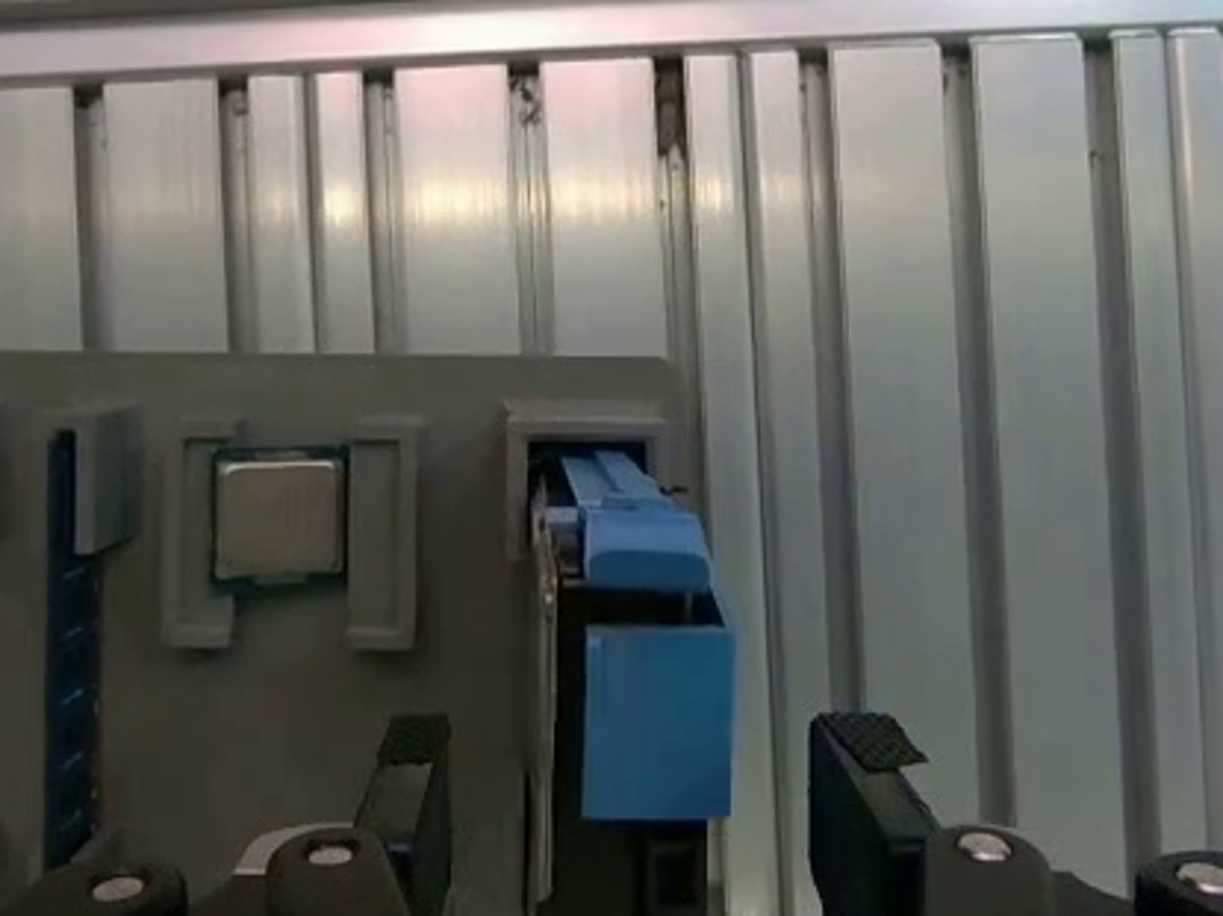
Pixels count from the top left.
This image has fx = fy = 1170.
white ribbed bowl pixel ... not visible
